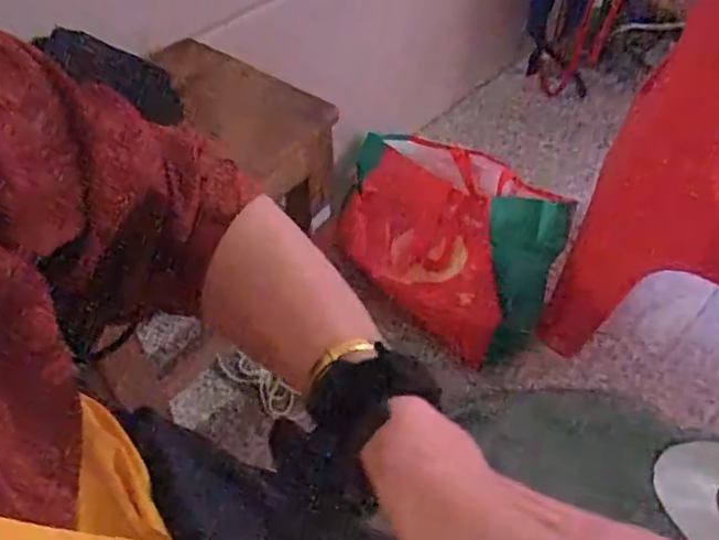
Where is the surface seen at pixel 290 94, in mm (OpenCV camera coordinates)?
(-70, -176, 653)

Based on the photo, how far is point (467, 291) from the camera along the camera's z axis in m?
0.995

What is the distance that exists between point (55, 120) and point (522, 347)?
81.2 centimetres

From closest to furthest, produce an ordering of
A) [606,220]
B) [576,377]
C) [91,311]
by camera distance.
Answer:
[91,311]
[606,220]
[576,377]

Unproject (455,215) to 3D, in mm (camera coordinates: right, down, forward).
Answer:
(144, -82, 998)

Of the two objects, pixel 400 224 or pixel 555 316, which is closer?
pixel 555 316

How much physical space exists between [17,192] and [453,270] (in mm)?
779

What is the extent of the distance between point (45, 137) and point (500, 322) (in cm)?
80.7

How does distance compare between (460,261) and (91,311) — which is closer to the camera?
(91,311)

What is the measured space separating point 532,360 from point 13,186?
32.15 inches

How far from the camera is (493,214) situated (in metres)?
0.964

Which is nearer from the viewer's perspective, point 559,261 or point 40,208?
point 40,208

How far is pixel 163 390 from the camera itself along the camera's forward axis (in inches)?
12.96

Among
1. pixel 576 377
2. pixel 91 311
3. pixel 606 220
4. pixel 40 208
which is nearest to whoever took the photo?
pixel 40 208

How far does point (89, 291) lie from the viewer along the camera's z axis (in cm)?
30.1

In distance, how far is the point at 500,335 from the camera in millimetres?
984

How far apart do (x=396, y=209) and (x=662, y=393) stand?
47.0cm

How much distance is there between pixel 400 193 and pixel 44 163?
0.814m

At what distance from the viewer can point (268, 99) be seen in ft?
2.135

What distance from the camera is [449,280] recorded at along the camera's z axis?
3.293 feet

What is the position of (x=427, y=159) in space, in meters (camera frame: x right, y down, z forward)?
(0.119, -0.193, 1.152)

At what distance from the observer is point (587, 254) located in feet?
2.879

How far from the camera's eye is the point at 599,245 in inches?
33.54
